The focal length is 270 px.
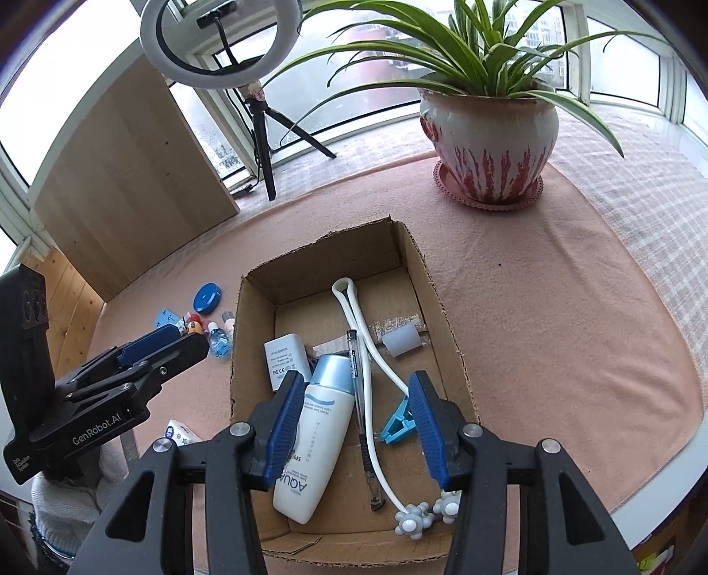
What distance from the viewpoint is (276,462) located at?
0.071 m

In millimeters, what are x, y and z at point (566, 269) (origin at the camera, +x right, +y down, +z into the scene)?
(220, -40, 222)

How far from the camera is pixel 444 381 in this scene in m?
0.204

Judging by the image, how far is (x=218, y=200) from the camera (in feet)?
1.473

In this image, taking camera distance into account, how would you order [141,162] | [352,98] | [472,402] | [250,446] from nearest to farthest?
1. [250,446]
2. [472,402]
3. [141,162]
4. [352,98]

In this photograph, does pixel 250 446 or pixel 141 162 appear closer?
pixel 250 446

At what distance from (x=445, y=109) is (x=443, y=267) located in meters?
0.162

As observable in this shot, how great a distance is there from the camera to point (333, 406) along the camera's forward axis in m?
0.199

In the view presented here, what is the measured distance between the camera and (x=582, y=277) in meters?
0.210

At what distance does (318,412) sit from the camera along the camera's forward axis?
198mm

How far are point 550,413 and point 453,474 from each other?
0.175m

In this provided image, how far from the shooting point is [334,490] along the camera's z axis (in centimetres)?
19.0

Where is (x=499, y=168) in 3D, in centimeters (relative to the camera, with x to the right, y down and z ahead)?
(14.4, -14.0, 22.1)

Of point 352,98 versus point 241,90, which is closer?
point 241,90

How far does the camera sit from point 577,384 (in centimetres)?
17.0

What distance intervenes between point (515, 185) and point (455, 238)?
0.096 meters

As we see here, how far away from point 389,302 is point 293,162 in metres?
0.433

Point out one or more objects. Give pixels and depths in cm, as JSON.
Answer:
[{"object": "tripod", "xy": [261, 133], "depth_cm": 37.8}, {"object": "cardboard box", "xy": [248, 319], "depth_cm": 25.2}, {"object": "white adapter", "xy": [285, 359], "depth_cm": 23.5}]
